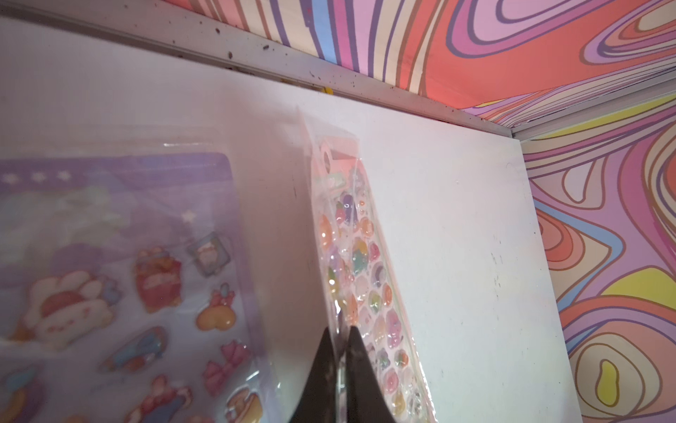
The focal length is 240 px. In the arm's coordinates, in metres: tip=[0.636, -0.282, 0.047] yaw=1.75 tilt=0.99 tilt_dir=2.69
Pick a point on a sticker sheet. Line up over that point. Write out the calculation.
Sticker sheet: pixel (132, 335)
Going straight down, the gripper lands at: (309, 333)
Gap right in the image ≈ -0.065 m
Gap up in the image ≈ 0.008 m
Image right, in the arm's axes = (cos(yaw), sin(yaw)) = (cos(1.75), sin(1.75)) = (-0.178, 0.984)
Image up, in the arm's axes = (-sin(yaw), cos(yaw)) = (-0.984, -0.178)
Move = gap right * image right + gap up * image up = -0.065 * (-0.178, 0.984) + 0.008 * (-0.984, -0.178) = (0.004, -0.065) m
Target = tip + move = (0.636, -0.282) + (0.004, -0.065) = (0.640, -0.347) m
Distance to move = sqrt(0.004^2 + (-0.065)^2) = 0.065 m
Lined up before moving (within 0.02 m)? 0.065 >= 0.02, so no
